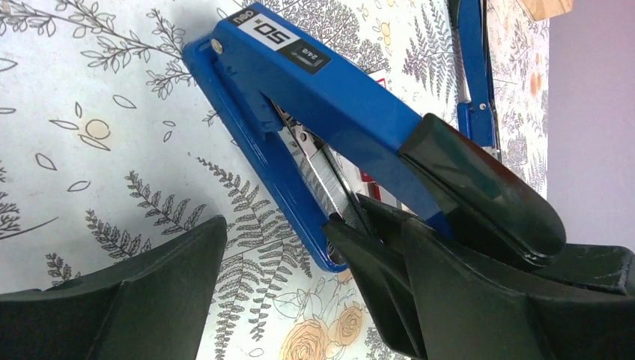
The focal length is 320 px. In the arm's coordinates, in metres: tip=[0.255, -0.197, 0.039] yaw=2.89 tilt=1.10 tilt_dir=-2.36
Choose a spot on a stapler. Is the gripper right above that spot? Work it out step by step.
Stapler: pixel (330, 90)
Spot straight below the gripper: (271, 218)
Gap right in the image ≈ -0.020 m (measured in the arm's xy plane; from this camera angle, the point appears right of the landing spot)
Gap up in the image ≈ 0.052 m
Image right, in the arm's axes = (cos(yaw), sin(yaw)) = (cos(2.89), sin(2.89)) = (-0.969, 0.249)
Image up, in the arm's axes = (-sin(yaw), cos(yaw)) = (-0.249, -0.969)
Move = gap right · image right + gap up · image up = -0.020 · (-0.969, 0.249) + 0.052 · (-0.249, -0.969) = (0.006, -0.055) m
New position = tip + move = (0.255, -0.197) + (0.006, -0.055) = (0.261, -0.252) m
Distance to move = √(0.006² + (-0.055)²) = 0.055 m
Lined up (within 0.02 m)? 0.055 ≥ 0.02, so no
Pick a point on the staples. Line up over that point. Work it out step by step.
Staples: pixel (323, 175)
Spot straight below the gripper: (271, 218)
Gap right in the image ≈ 0.010 m
Gap up in the image ≈ 0.022 m
Image right, in the arm's axes = (cos(yaw), sin(yaw)) = (cos(2.89), sin(2.89)) = (-0.969, 0.249)
Image up, in the arm's axes = (-sin(yaw), cos(yaw)) = (-0.249, -0.969)
Move = gap right · image right + gap up · image up = 0.010 · (-0.969, 0.249) + 0.022 · (-0.249, -0.969) = (-0.015, -0.019) m
New position = tip + move = (0.255, -0.197) + (-0.015, -0.019) = (0.240, -0.216) m
Distance to move = √((-0.015)² + (-0.019)²) = 0.024 m
Lined up before the move (within 0.02 m)? 0.024 ≥ 0.02, so no
